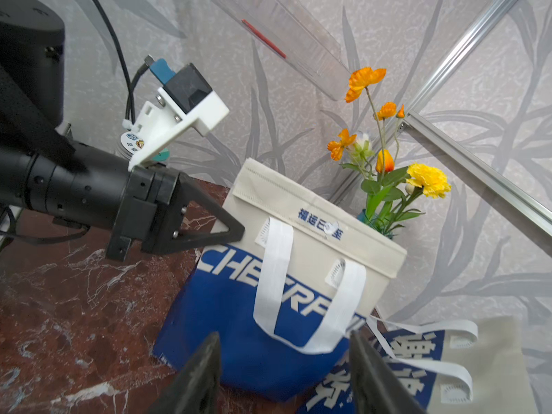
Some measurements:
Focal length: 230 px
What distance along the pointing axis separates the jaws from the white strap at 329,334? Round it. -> 11 cm
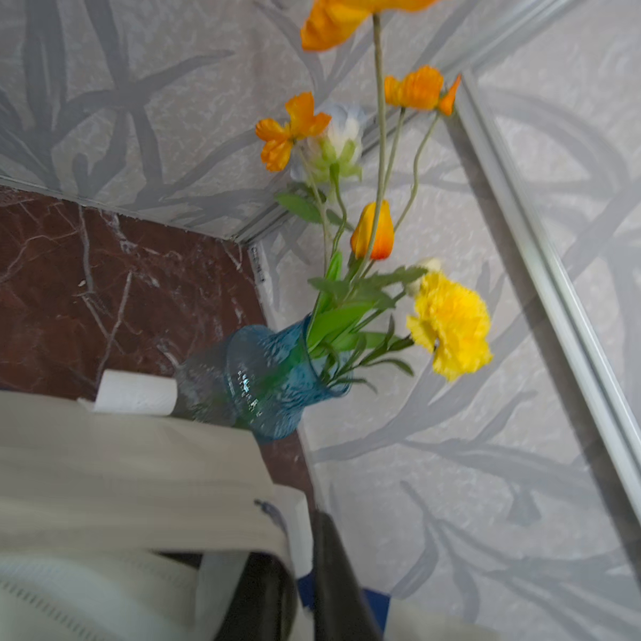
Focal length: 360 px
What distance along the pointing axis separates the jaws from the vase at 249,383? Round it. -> 24 cm
